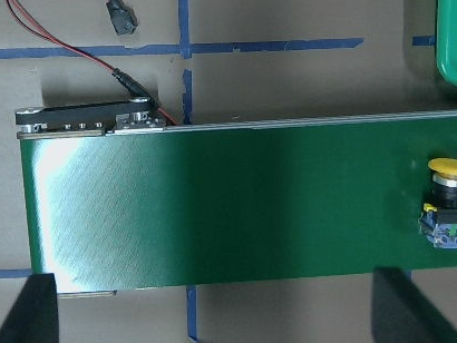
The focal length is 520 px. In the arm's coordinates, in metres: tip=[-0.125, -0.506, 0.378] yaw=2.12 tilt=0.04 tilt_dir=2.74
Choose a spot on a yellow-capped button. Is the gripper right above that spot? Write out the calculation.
Yellow-capped button: pixel (450, 167)
Going straight down, the gripper lands at: (175, 129)
Error right in the picture ~ 0.249 m
Error up in the picture ~ -0.040 m
Picture right, in the arm's axes = (cos(yaw), sin(yaw)) = (cos(2.12), sin(2.12)) = (-0.522, 0.853)
Picture up, in the arm's axes = (-sin(yaw), cos(yaw)) = (-0.853, -0.522)
Move = error right * picture right + error up * picture up = 0.249 * (-0.522, 0.853) + (-0.040) * (-0.853, -0.522) = (-0.096, 0.233) m
Goal = tip + move = (-0.125, -0.506) + (-0.096, 0.233) = (-0.221, -0.273) m
Distance to move = sqrt((-0.096)**2 + 0.233**2) = 0.252 m
Lined up (within 0.02 m)? 0.252 >= 0.02, so no
